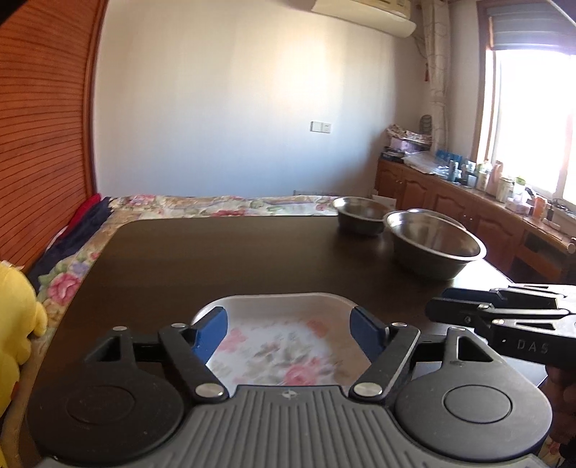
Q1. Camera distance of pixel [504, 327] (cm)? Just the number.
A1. 10.5

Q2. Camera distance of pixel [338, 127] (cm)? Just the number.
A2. 205.5

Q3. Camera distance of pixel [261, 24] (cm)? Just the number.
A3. 152.6

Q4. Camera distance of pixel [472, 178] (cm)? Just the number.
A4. 148.8

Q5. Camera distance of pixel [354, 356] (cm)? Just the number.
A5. 20.9

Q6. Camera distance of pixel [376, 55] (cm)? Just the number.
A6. 178.7

